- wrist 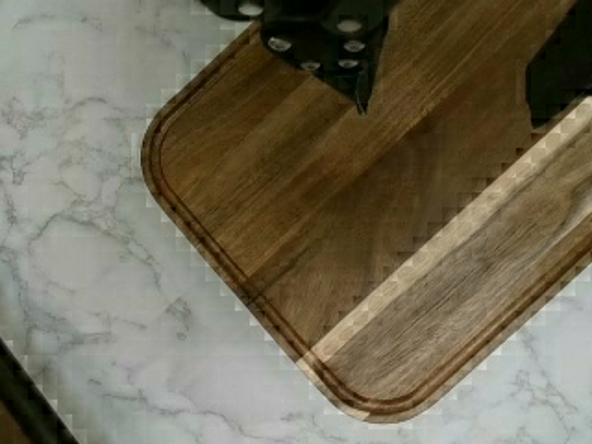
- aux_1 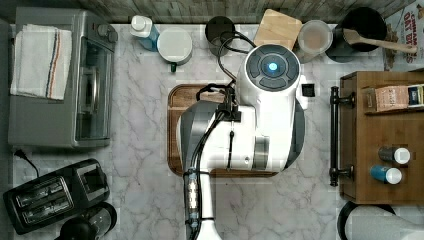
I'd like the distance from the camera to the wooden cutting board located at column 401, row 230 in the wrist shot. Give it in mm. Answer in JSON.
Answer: {"answer_mm": 434}
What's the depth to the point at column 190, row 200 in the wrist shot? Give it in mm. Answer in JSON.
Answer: {"answer_mm": 467}
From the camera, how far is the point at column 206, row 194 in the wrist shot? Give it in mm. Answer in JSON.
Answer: {"answer_mm": 465}
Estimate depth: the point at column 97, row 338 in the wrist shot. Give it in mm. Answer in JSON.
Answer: {"answer_mm": 476}
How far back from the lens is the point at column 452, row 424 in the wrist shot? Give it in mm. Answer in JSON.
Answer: {"answer_mm": 423}
